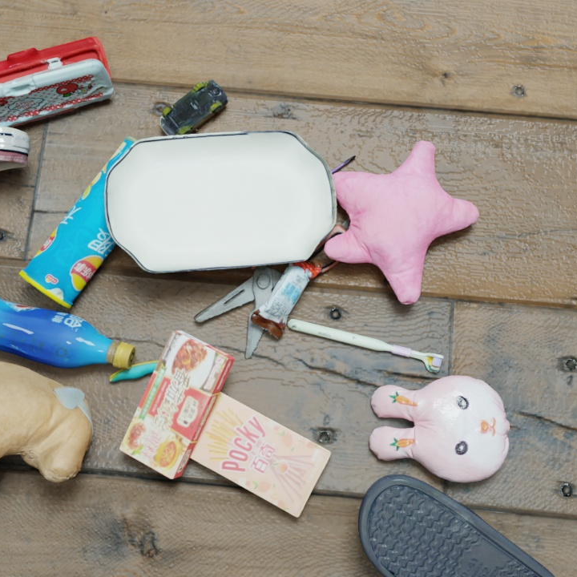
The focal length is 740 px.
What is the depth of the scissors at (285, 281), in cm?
89.6
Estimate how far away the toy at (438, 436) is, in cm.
85.0
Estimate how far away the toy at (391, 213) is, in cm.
88.5
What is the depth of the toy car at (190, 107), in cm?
92.9
